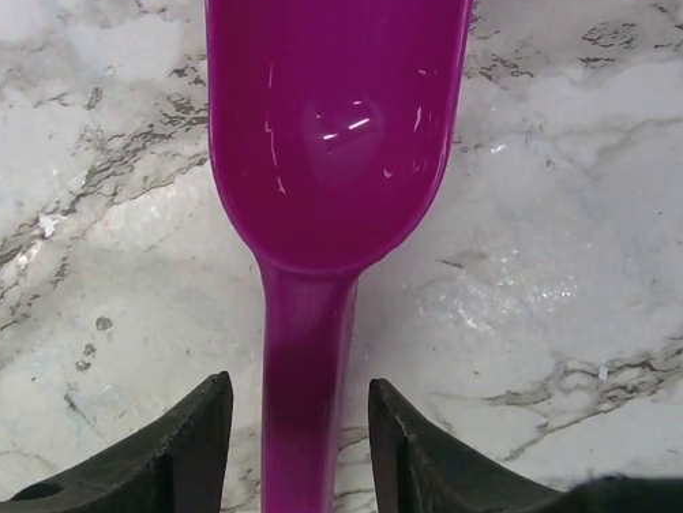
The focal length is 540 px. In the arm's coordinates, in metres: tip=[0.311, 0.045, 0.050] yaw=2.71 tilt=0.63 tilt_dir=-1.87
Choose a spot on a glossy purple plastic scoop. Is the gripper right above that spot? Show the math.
Glossy purple plastic scoop: pixel (334, 85)
Where the gripper would land: (298, 391)
Offset right in the image ≈ 0.013 m
Offset up in the image ≈ 0.077 m
Image right, in the arm's axes = (cos(yaw), sin(yaw)) = (cos(2.71), sin(2.71)) = (-0.908, 0.418)
Image up, in the arm's axes = (-sin(yaw), cos(yaw)) = (-0.418, -0.908)
Move = offset right × image right + offset up × image up = 0.013 × (-0.908, 0.418) + 0.077 × (-0.418, -0.908) = (-0.044, -0.064) m
Goal = tip + move = (0.311, 0.045) + (-0.044, -0.064) = (0.267, -0.019) m
Length of the move = √((-0.044)² + (-0.064)²) = 0.078 m
Lined up (within 0.02 m)? 0.078 ≥ 0.02, so no
